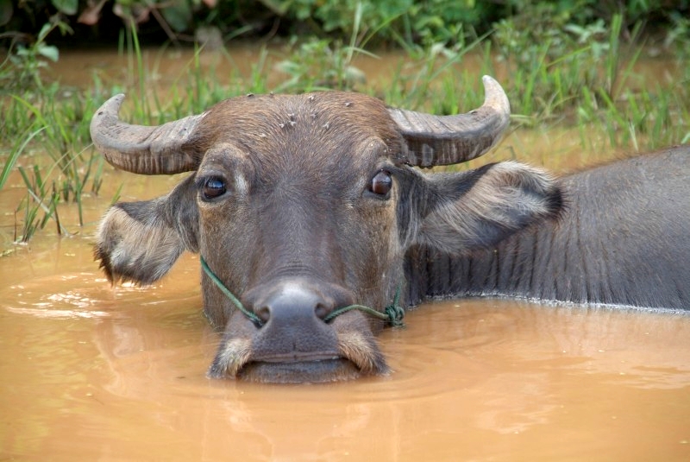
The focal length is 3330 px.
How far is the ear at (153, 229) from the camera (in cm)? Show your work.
Opposite edges: (193, 174), (109, 280)
Real size ≈ 18.1 cm
Apparent size = √((193 - 109)² + (280 - 174)²) = 135 px
Depth = focal length · real size / apparent size = 3330 · 18.1 / 135 = 446.5 cm
